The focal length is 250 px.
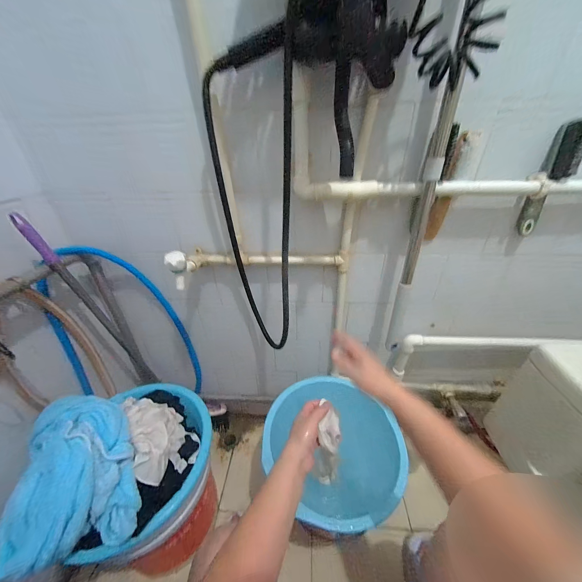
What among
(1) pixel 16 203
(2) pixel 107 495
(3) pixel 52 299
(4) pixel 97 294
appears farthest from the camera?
(4) pixel 97 294

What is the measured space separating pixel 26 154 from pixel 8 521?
0.692 metres

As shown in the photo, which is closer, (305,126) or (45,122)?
(305,126)

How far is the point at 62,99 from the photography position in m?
0.548

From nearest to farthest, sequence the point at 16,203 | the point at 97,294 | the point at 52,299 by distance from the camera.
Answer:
the point at 16,203
the point at 52,299
the point at 97,294

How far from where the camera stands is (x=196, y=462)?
1.797 ft

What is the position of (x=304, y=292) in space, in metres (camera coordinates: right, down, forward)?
(0.039, 0.003, 0.689)

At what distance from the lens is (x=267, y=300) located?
0.706 m

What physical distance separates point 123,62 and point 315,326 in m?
0.823

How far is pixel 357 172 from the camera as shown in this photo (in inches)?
19.61

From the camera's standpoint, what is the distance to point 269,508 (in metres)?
0.336

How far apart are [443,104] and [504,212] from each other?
11.34 inches

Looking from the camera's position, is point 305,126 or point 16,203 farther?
point 16,203

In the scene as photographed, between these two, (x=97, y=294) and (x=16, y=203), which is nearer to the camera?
(x=16, y=203)

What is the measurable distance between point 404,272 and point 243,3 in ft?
1.879

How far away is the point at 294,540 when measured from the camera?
2.337ft

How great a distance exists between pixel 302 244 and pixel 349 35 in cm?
35.7

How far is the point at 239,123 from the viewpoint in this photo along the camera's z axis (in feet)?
1.570

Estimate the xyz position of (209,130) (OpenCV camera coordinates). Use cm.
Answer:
(-14.6, -28.9, 43.9)

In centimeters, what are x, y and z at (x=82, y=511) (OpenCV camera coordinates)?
(-32.7, 34.6, 38.4)

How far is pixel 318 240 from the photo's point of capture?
595 millimetres

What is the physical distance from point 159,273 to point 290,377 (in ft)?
1.801

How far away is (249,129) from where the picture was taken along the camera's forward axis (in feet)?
1.598
